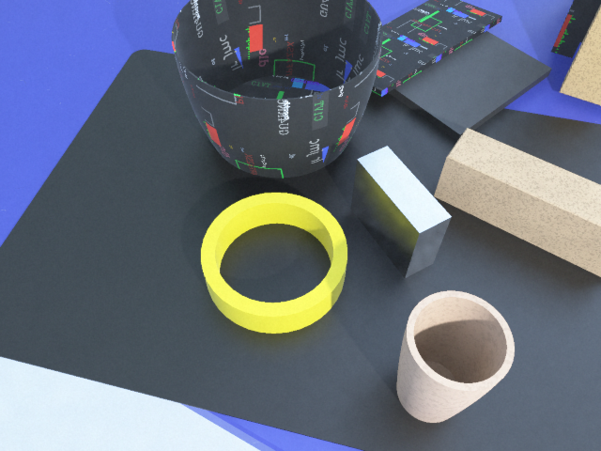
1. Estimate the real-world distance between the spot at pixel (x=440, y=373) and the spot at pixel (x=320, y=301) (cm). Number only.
8
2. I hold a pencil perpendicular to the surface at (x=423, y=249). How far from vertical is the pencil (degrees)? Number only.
90
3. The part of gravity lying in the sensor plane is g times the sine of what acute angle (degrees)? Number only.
35
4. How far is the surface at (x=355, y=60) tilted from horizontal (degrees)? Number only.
80
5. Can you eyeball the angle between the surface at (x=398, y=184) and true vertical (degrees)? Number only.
90
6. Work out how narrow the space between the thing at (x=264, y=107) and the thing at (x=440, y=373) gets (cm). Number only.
14
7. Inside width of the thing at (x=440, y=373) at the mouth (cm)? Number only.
4
